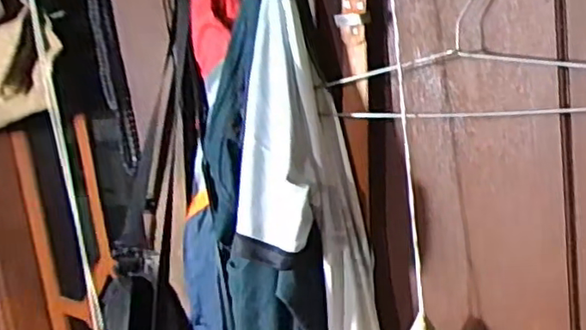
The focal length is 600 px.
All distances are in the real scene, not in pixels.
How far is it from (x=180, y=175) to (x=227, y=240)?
0.529 feet

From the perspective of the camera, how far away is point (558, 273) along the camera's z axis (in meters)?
0.573

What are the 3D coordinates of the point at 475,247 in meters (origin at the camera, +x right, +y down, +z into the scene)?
(0.202, 0.092, 0.639)

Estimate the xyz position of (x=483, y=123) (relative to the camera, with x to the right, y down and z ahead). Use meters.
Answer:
(0.199, -0.044, 0.604)

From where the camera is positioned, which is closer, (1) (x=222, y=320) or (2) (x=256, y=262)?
(2) (x=256, y=262)

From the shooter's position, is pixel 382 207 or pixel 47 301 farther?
pixel 47 301

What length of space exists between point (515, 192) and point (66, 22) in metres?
0.839

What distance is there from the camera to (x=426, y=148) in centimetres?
66.1

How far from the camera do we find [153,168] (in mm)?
1003

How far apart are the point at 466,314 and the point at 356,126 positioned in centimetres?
25.1

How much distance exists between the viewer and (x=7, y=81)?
3.720ft

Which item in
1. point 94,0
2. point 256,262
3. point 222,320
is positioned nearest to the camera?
point 256,262

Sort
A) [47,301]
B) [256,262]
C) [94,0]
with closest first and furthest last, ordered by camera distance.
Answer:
[256,262], [94,0], [47,301]

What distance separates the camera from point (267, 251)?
65.4 centimetres

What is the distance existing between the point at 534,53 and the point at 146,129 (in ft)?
2.098

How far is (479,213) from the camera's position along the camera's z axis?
62.7cm

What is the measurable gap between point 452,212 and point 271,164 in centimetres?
20.4

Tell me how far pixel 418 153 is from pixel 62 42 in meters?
0.706

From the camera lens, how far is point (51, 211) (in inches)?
61.89

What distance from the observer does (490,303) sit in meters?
0.639

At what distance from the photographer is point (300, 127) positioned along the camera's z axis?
662 mm

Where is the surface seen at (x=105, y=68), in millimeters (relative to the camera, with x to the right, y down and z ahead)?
(-274, -146, 1017)
